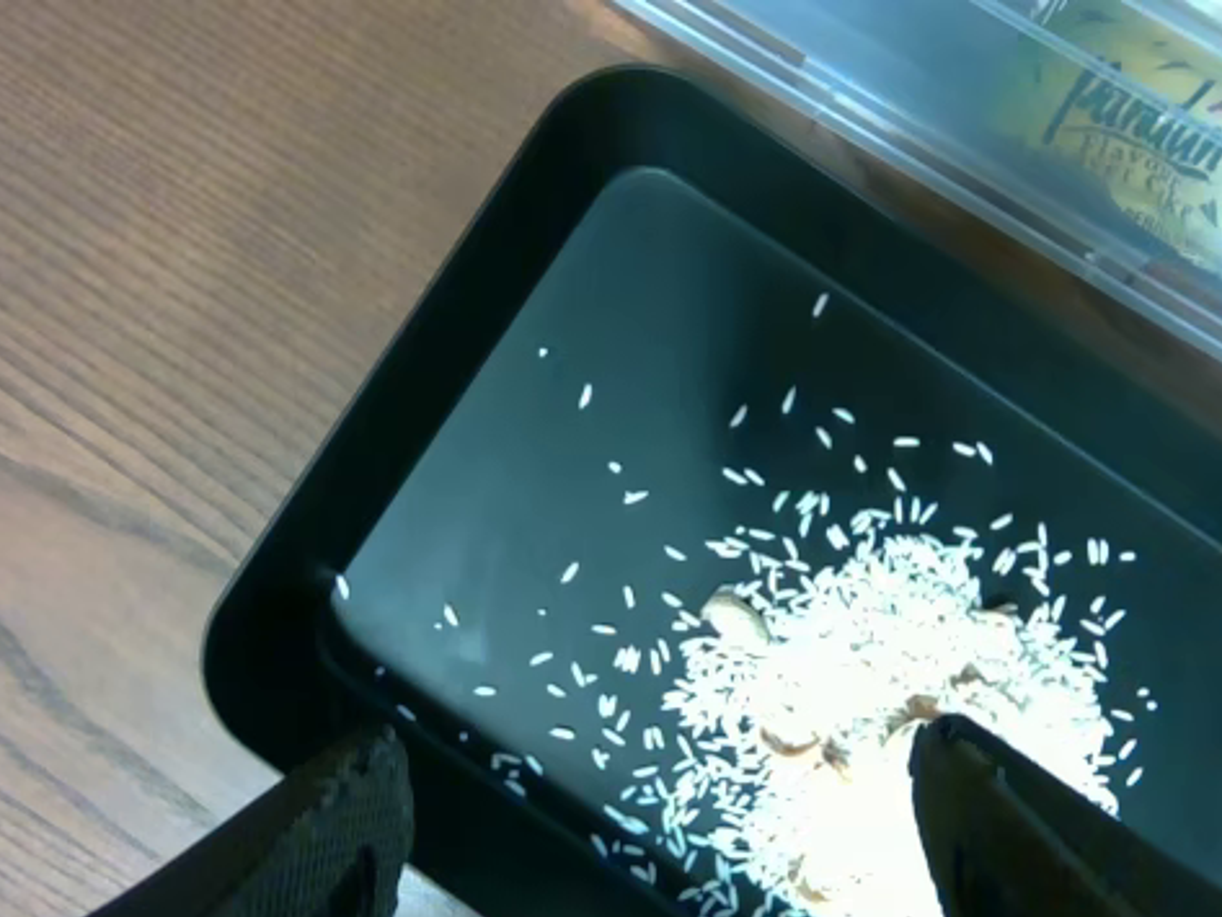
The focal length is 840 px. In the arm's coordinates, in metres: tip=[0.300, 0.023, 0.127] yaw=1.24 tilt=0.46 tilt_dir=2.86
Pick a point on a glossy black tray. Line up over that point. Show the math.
Glossy black tray: at (476, 362)
Going straight down, the gripper lands at: (659, 593)
Error right in the image ≈ -0.051 m
Error up in the image ≈ 0.063 m
Image right, in the arm's axes = (cos(yaw), sin(yaw)) = (cos(1.24), sin(1.24)) = (0.325, 0.946)
Image up, in the arm's axes = (-sin(yaw), cos(yaw)) = (-0.946, 0.325)
Move = error right × image right + error up × image up = -0.051 × (0.325, 0.946) + 0.063 × (-0.946, 0.325) = (-0.076, -0.028) m
Goal = tip + move = (0.300, 0.023) + (-0.076, -0.028) = (0.224, -0.005) m
Length of the move = √((-0.076)² + (-0.028)²) = 0.081 m
Lined up before the move (within 0.02 m)? 0.081 ≥ 0.02, so no
